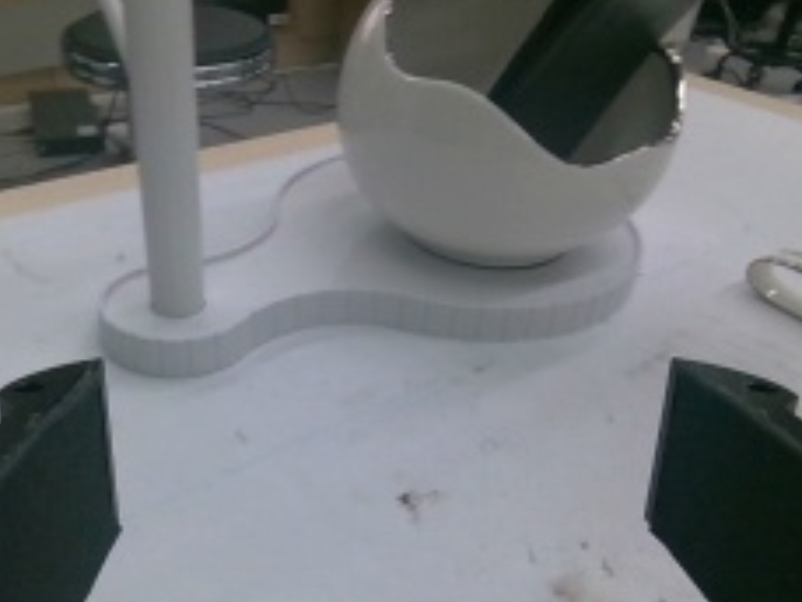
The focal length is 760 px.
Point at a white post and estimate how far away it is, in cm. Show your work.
Pixel: (173, 204)
Edge pixels: (137, 149), (196, 146)
Apparent size = √((196 − 137)² + (149 − 146)²) = 59 px
True size ≈ 1.9 cm
Distance = focal length × true size / apparent size = 760 × 1.9 / 59 = 24.5 cm
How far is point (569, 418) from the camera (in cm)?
26.2
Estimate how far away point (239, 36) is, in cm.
110.6
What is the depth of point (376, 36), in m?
0.27
